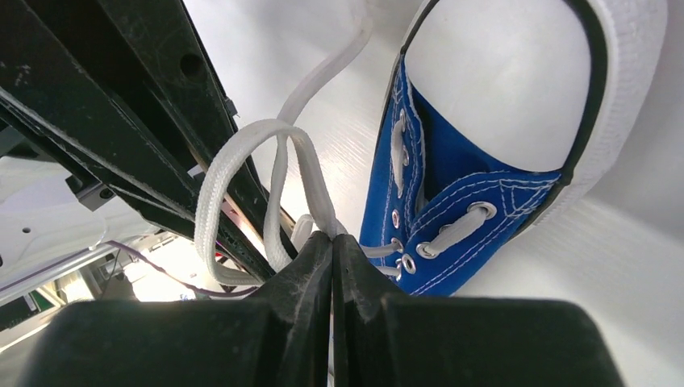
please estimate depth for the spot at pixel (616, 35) ~80 millimetres
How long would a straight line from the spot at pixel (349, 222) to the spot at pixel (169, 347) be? ~295 millimetres
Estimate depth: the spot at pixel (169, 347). ~31 millimetres
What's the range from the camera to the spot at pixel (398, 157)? ~154 millimetres
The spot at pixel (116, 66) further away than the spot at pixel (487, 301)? Yes
